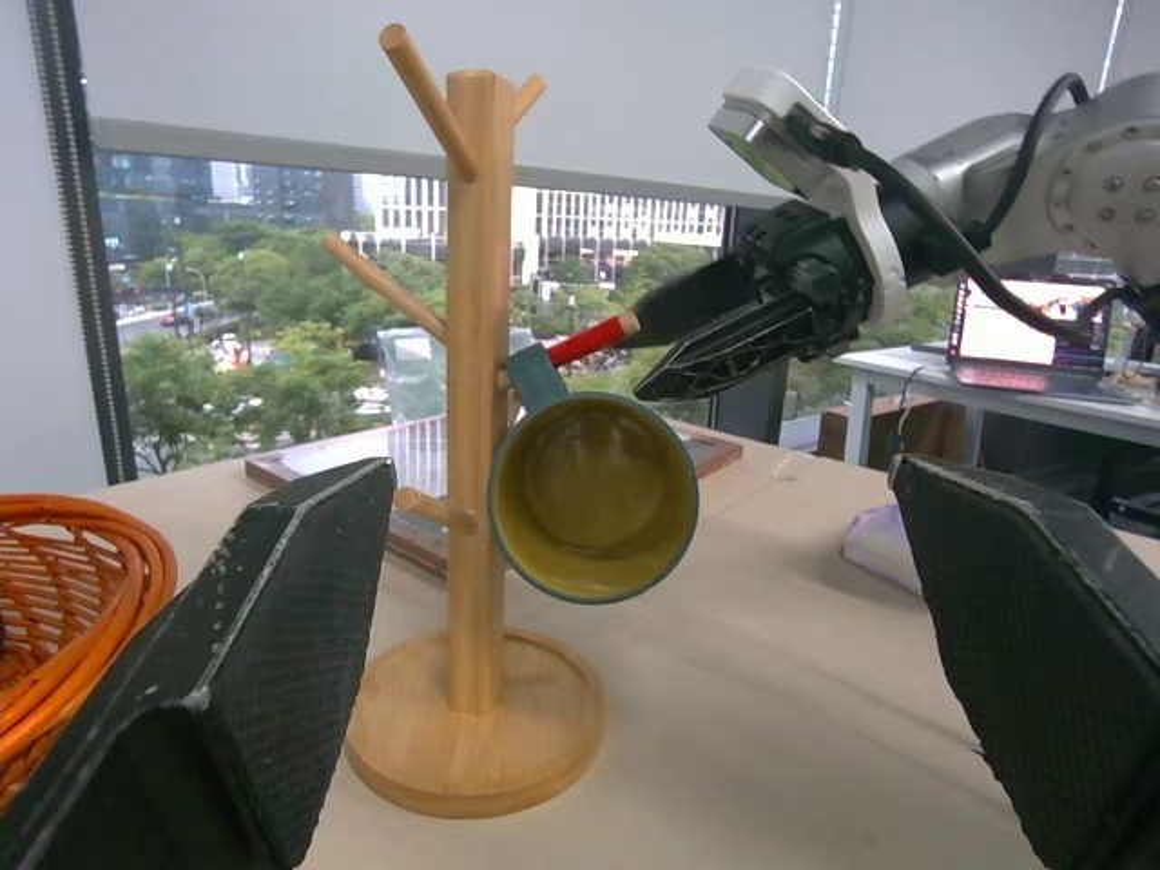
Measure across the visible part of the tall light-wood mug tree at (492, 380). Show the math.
Real size ~ 28.2 cm
Opposite edges: (471, 818), (507, 80)
Size in pixels = sqrt((507 - 471)**2 + (818 - 80)**2) = 739 px
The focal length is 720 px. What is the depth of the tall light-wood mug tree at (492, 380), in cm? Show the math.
Depth = focal length * real size / size in pixels = 720 * 28.2 / 739 = 27.5 cm
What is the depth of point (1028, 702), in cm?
6.8
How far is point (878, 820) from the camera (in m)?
0.287
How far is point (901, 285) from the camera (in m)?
0.274
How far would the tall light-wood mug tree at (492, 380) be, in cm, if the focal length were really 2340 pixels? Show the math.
Depth = focal length * real size / size in pixels = 2340 * 28.2 / 739 = 89.3 cm
